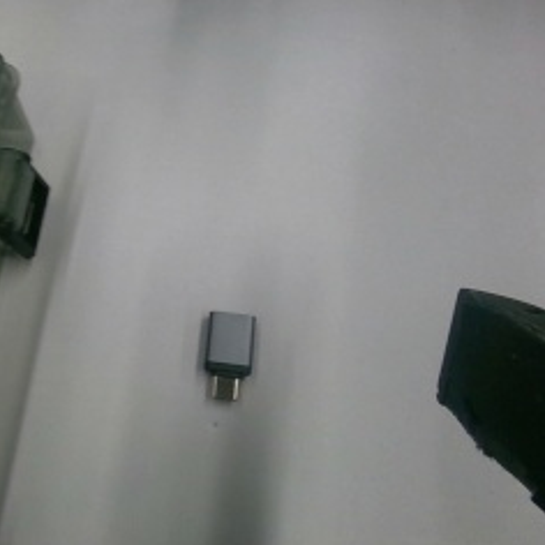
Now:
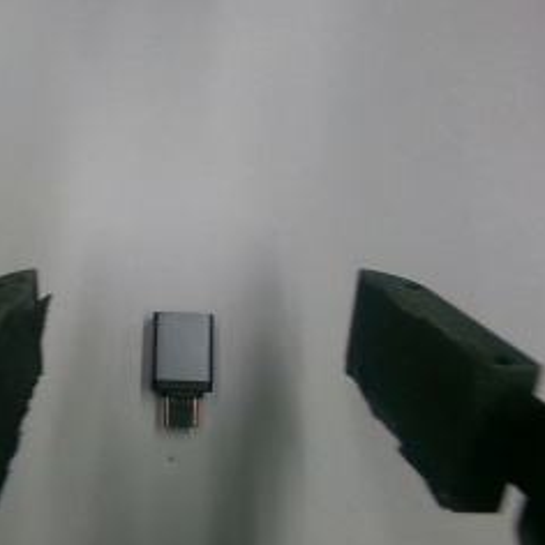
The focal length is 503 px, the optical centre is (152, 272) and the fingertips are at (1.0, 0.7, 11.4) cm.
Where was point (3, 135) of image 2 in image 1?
[105, 172]
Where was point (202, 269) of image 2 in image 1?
[249, 281]
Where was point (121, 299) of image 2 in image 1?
[184, 299]
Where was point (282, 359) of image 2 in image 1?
[309, 354]
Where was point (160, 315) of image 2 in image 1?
[214, 314]
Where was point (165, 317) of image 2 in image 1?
[218, 316]
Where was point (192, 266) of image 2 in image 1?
[242, 279]
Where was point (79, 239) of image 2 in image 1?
[155, 252]
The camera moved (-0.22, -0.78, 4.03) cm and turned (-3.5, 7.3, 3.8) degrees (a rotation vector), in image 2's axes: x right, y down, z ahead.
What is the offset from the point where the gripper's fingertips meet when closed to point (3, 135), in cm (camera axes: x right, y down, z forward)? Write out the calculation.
In image 1: (105, 172)
Lens distortion: small
Without the rotation = (105, 172) rotated by (3.5, -7.3, -3.8) degrees = (30, 143)
Disparity in x = 30 - 3 = 27 px
Pixels from centre = 30 - 152 = -122 px
Depth = (focal length * move right - pixels from centre * move ahead) / disparity = (503 * (-0.22) - (-122) * 4.03) / 27 = (-110.66 - (-491.66)) / 27 = 381 / 27 = 14.1 cm
Right of the camera = (x - centre x) * depth / focal length = (3 - 152) * 14.1 / 503 = -4.2 cm
Down from the camera = (y - centre y) * depth / focal length = (135 - 272) * 14.1 / 503 = -3.8 cm
Offset = (right, down, depth) - fingertips = (-4.2, -3.8, 14.1) - (1.0, 0.7, 11.4) = (-5.2, -4.5, 2.7) cm
Between the fingers? no
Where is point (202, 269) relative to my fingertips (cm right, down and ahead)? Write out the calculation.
In image 1: (249, 281)
Lens distortion: small
Without the rotation = (249, 281) rotated by (3.5, -7.3, -3.8) degrees = (183, 246)
Disparity in y = 246 - 269 = -23 px
Pixels from centre = 246 - 272 = -26 px
Depth = (focal length * move down - pixels from centre * move ahead) / disparity = (503 * (-0.78) - (-26) * 4.03) / (-23) = (-392.34 - (-104.78)) / (-23) = -287.56 / (-23) = 12.5 cm
Right of the camera = (x - centre x) * depth / focal length = (202 - 152) * 12.5 / 503 = 1.2 cm
Down from the camera = (y - centre y) * depth / focal length = (269 - 272) * 12.5 / 503 = -0.1 cm
Offset = (right, down, depth) - fingertips = (1.2, -0.1, 12.5) - (1.0, 0.7, 11.4) = (0.2, -0.8, 1.1) cm
Between the fingers? maybe
